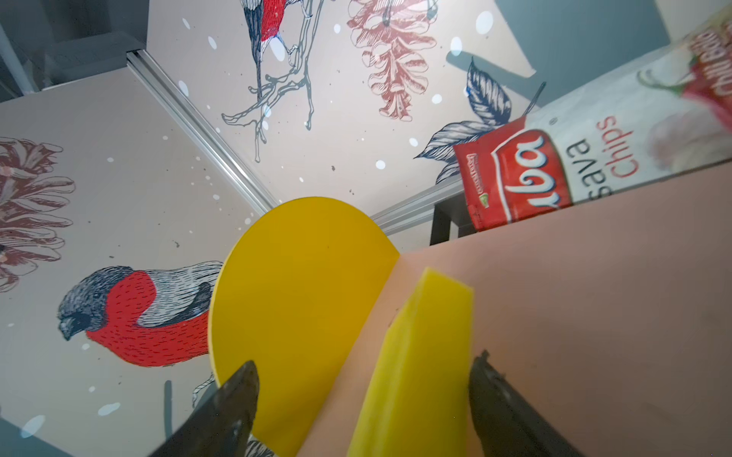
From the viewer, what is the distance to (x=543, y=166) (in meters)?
0.21

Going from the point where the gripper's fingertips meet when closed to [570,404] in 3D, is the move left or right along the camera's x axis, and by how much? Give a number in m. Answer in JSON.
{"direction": "right", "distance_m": 0.085}

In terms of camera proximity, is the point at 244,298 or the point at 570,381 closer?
the point at 570,381

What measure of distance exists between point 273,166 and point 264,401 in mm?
458

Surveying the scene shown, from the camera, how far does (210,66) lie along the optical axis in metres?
0.47

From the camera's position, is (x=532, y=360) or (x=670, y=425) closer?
(x=670, y=425)

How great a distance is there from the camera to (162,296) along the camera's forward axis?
1.568 ft

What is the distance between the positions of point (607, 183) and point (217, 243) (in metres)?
0.62

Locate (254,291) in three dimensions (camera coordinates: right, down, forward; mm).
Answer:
(-84, 47, 194)

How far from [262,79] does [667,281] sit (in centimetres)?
51.4

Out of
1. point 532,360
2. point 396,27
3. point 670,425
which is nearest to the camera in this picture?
point 670,425

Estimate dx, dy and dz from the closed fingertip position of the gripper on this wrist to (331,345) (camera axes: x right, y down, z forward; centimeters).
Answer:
(-2.8, 4.7, 12.7)

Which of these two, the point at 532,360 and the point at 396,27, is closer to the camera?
the point at 532,360

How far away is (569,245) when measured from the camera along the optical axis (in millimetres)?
161

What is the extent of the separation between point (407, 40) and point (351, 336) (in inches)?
12.31

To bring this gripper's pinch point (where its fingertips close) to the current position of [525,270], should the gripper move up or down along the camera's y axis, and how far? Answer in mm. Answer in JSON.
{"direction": "up", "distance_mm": 22}

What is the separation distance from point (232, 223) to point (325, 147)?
0.949ft

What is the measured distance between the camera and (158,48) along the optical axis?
509mm

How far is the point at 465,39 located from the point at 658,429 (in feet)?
1.03

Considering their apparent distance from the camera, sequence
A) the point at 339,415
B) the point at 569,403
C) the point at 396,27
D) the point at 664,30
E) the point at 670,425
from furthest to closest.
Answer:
1. the point at 396,27
2. the point at 664,30
3. the point at 339,415
4. the point at 569,403
5. the point at 670,425

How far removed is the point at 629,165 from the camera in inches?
6.88

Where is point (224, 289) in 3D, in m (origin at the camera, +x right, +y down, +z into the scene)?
(-0.100, 0.043, 0.184)

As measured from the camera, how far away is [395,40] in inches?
12.17

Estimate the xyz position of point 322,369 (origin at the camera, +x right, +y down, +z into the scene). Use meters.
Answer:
(-0.035, 0.111, 0.211)

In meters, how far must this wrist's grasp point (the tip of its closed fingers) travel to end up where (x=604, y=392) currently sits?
0.10

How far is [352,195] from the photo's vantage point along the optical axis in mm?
491

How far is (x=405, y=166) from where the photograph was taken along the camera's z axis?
40.2 cm
